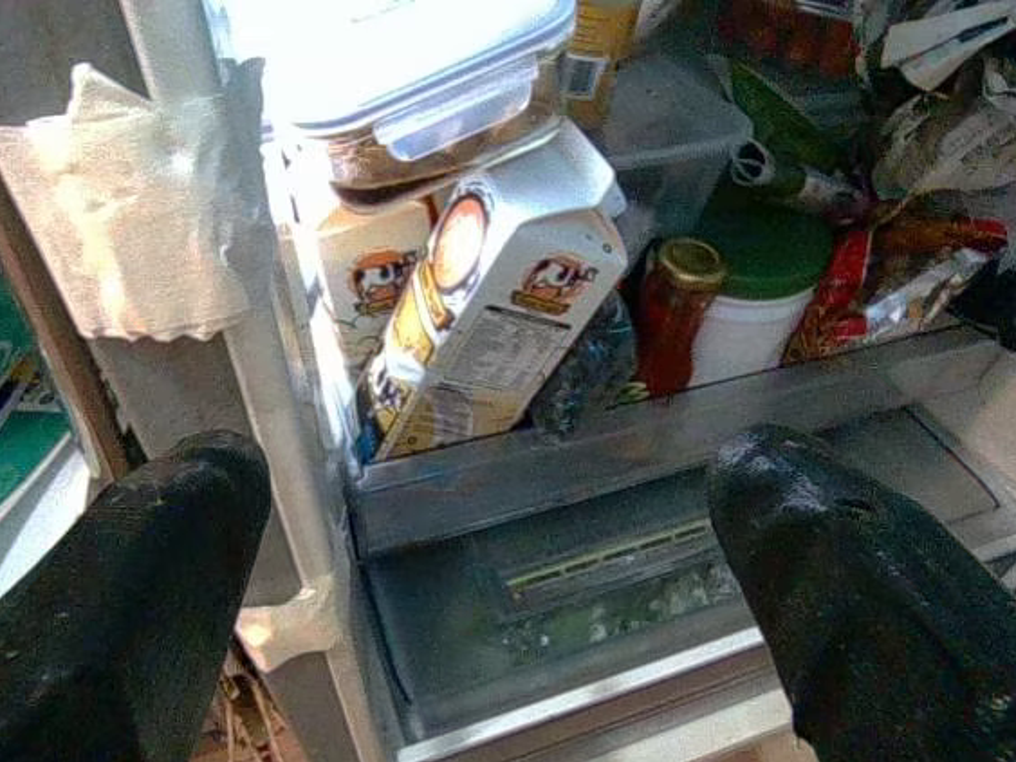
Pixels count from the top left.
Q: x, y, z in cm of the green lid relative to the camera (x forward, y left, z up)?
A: (42.6, -19.0, 10.5)
